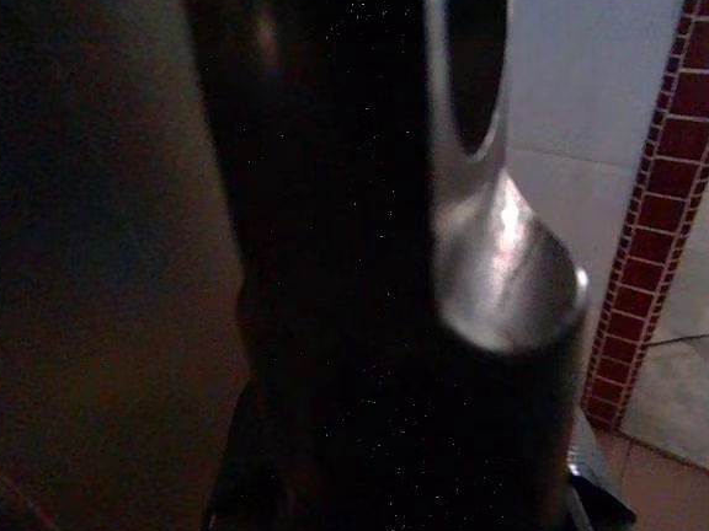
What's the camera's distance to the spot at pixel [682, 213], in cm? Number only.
58.4
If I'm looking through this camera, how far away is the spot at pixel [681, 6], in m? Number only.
0.470
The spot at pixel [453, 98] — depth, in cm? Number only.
5.2
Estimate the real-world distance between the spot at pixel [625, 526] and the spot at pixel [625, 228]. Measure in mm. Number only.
663
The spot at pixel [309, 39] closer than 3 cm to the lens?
No.
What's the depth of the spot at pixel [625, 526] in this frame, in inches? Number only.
2.5
